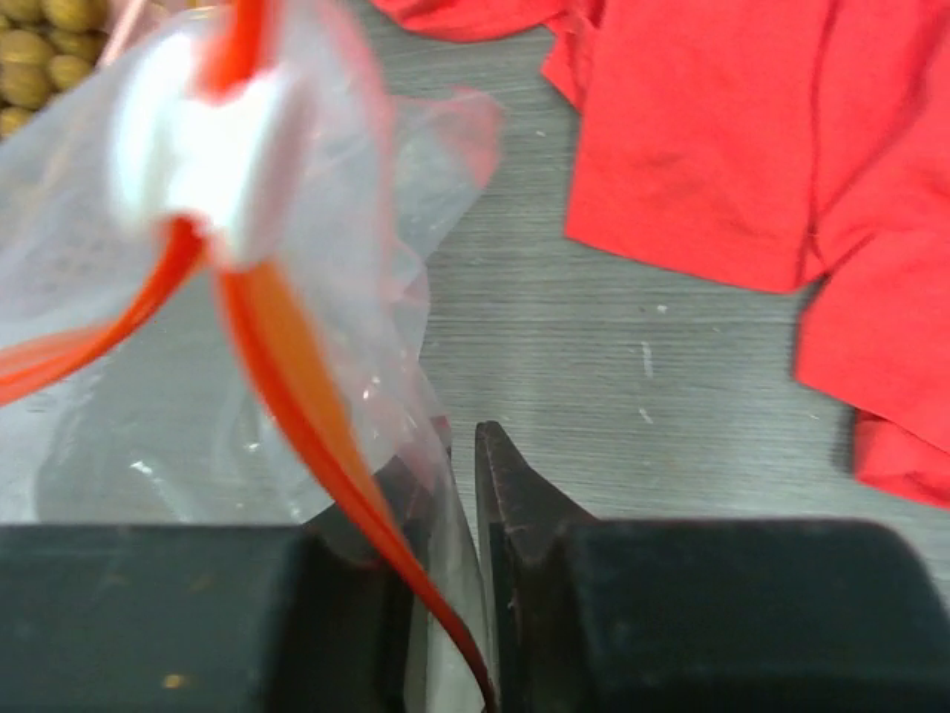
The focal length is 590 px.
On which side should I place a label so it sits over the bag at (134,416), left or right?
Left
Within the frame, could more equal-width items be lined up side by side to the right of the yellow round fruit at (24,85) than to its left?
Yes
